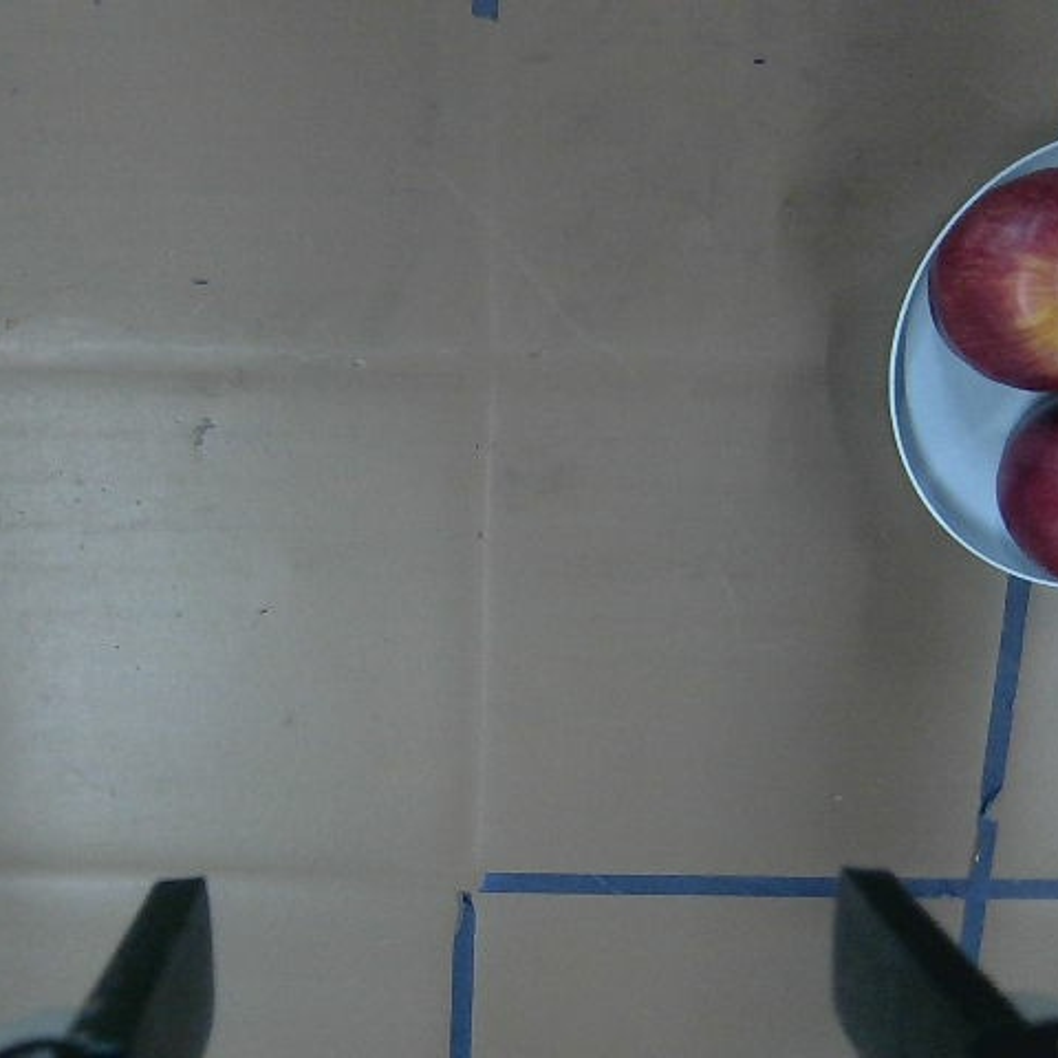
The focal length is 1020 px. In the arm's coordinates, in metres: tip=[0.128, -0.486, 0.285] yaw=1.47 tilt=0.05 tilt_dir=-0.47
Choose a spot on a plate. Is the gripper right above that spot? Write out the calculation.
Plate: pixel (953, 417)
Spot straight below the gripper: (482, 574)
Offset right in the image ~ 0.196 m
Offset up in the image ~ 0.064 m
Image right, in the arm's axes = (cos(yaw), sin(yaw)) = (cos(1.47), sin(1.47)) = (0.101, 0.995)
Image up, in the arm's axes = (-sin(yaw), cos(yaw)) = (-0.995, 0.101)
Move = offset right * image right + offset up * image up = 0.196 * (0.101, 0.995) + 0.064 * (-0.995, 0.101) = (-0.044, 0.201) m
Goal = tip + move = (0.128, -0.486) + (-0.044, 0.201) = (0.084, -0.285) m
Distance to move = sqrt((-0.044)**2 + 0.201**2) = 0.206 m
Lined up (within 0.02 m)? 0.206 >= 0.02, so no
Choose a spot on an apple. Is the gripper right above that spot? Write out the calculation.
Apple: pixel (1037, 270)
Spot straight below the gripper: (482, 574)
Offset right in the image ~ 0.191 m
Offset up in the image ~ 0.117 m
Image right, in the arm's axes = (cos(yaw), sin(yaw)) = (cos(1.47), sin(1.47)) = (0.101, 0.995)
Image up, in the arm's axes = (-sin(yaw), cos(yaw)) = (-0.995, 0.101)
Move = offset right * image right + offset up * image up = 0.191 * (0.101, 0.995) + 0.117 * (-0.995, 0.101) = (-0.097, 0.202) m
Goal = tip + move = (0.128, -0.486) + (-0.097, 0.202) = (0.031, -0.284) m
Distance to move = sqrt((-0.097)**2 + 0.202**2) = 0.224 m
Lined up (within 0.02 m)? 0.224 >= 0.02, so no
